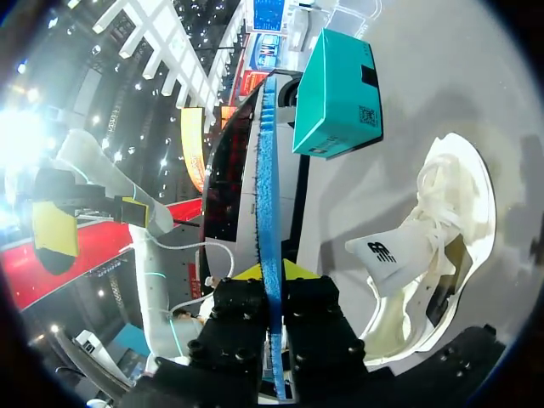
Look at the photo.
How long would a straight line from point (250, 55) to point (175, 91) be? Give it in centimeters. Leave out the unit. 332.0
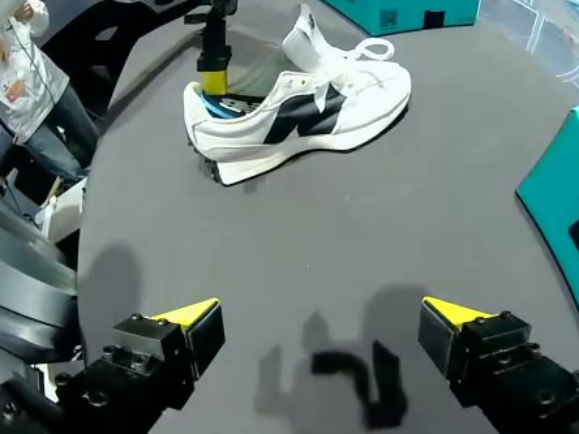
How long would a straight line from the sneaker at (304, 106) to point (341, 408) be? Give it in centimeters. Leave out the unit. 30.2
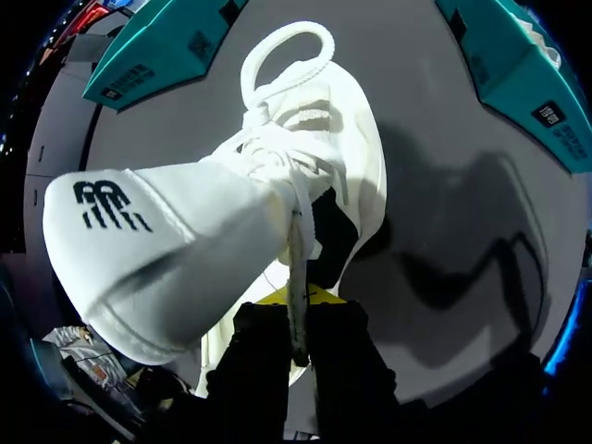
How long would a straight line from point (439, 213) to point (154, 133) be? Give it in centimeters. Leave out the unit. 42.7
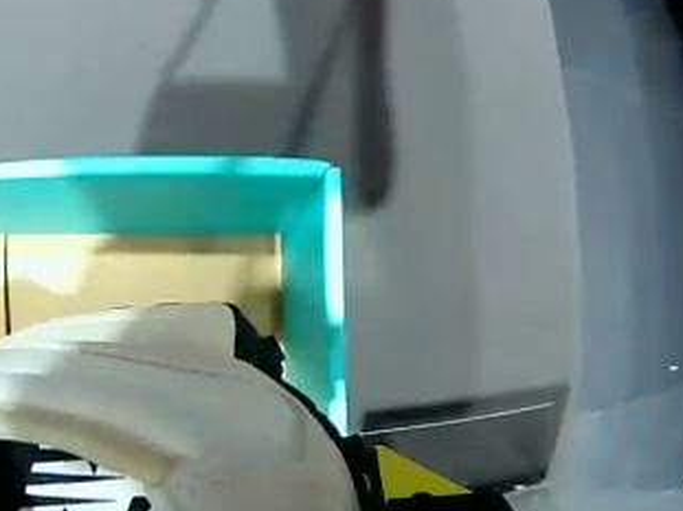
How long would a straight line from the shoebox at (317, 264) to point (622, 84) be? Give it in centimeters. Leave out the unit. 180.3
